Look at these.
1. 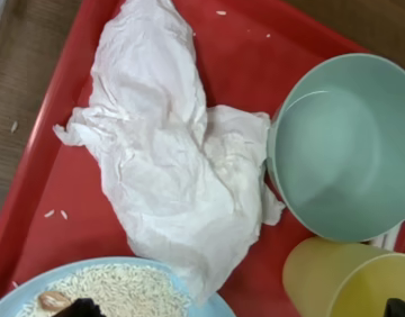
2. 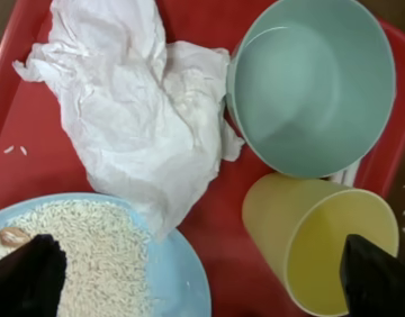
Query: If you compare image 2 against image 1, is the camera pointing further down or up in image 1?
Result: up
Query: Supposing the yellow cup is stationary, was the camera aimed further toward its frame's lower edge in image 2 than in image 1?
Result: yes
